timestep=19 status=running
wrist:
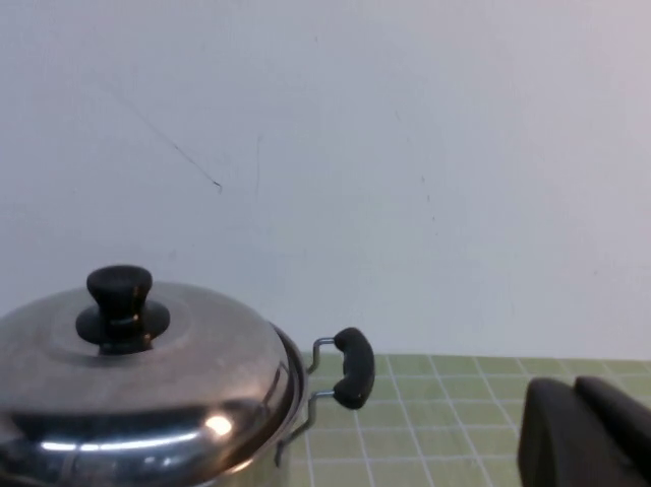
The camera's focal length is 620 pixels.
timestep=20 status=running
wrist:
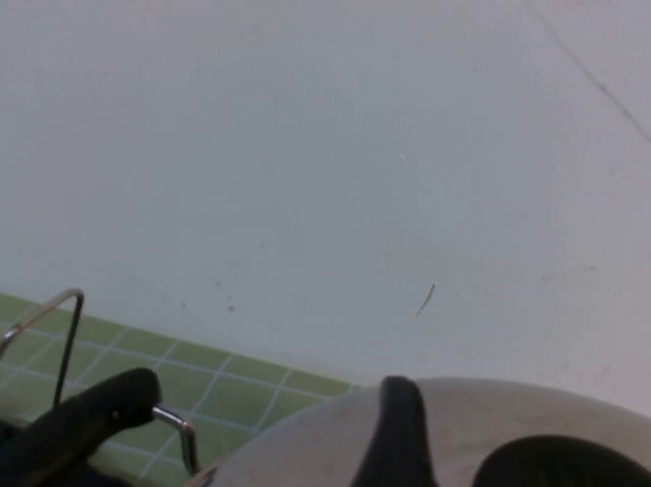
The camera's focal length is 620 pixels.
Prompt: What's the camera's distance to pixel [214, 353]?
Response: 41.6 centimeters

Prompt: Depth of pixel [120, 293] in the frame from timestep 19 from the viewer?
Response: 35.6 centimeters

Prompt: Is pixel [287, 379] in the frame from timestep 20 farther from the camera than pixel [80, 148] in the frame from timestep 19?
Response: no

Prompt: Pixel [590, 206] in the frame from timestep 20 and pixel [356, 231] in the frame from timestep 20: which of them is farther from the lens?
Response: pixel [356, 231] in the frame from timestep 20

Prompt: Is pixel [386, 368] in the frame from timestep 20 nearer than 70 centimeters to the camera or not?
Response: yes

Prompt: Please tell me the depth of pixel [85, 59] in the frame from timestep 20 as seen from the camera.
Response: 35.5 centimeters

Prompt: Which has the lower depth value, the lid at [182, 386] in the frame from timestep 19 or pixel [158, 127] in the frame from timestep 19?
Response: the lid at [182, 386] in the frame from timestep 19

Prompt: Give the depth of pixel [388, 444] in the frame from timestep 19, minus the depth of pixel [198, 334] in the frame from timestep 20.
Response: 8.7 centimeters

